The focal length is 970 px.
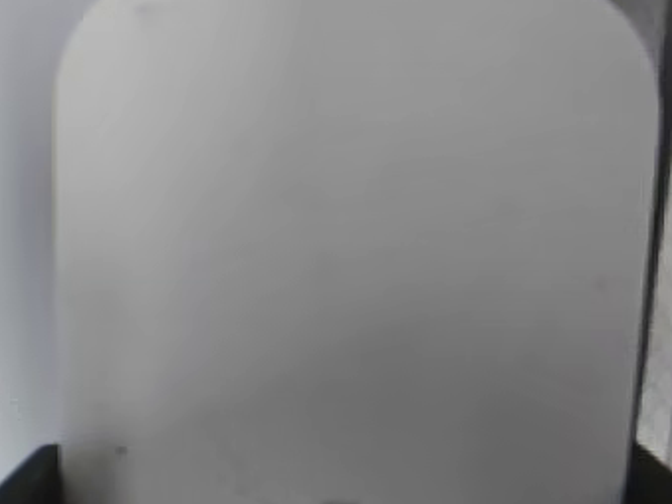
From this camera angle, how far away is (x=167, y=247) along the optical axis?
0.100m

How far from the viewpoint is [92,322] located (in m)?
0.102

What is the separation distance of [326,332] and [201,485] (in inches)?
0.83

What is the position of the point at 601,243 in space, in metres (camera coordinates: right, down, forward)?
(0.027, -0.001, 0.099)

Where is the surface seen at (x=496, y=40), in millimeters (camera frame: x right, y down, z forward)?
(16, -21, 98)

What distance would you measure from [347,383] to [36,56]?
0.067 metres

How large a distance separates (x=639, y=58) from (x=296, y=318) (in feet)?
0.141

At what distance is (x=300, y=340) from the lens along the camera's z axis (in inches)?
3.95

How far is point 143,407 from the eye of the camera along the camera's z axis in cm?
10.2

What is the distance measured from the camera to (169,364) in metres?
0.101

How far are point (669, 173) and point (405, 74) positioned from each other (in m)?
0.043

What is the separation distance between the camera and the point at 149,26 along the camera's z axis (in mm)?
99

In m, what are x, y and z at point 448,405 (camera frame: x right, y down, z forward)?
(0.012, 0.016, 0.101)

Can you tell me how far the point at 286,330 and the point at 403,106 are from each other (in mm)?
26

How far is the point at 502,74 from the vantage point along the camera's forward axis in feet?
0.321

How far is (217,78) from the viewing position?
9.9 cm

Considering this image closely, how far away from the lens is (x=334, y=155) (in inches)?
3.89
